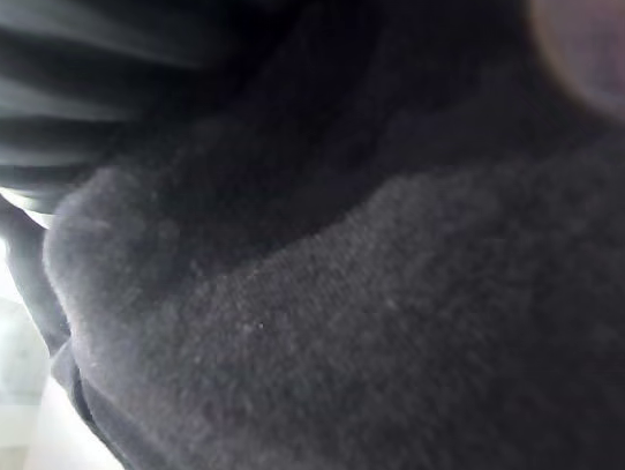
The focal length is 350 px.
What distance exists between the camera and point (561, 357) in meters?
0.041

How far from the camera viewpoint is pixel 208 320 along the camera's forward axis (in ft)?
0.173

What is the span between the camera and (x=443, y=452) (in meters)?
0.041

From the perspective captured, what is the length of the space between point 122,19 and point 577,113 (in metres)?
0.061

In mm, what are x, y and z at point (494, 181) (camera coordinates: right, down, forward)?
(24, -7, 49)

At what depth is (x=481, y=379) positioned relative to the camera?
1.63 inches

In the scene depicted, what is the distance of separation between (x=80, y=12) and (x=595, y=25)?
7.1 cm

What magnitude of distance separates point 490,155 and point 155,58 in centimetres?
4.8

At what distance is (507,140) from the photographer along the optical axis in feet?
0.169

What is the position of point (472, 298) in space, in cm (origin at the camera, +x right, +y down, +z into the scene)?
(1.9, 0.8, 4.4)

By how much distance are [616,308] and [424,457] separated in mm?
27

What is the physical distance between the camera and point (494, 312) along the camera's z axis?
0.143ft

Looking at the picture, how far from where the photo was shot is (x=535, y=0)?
55mm

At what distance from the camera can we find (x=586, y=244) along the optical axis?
4.5cm

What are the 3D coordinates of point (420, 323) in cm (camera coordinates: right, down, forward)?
(1.3, 1.1, 4.4)

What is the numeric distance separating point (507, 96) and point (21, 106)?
0.226 feet

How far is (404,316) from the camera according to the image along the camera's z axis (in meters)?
0.045
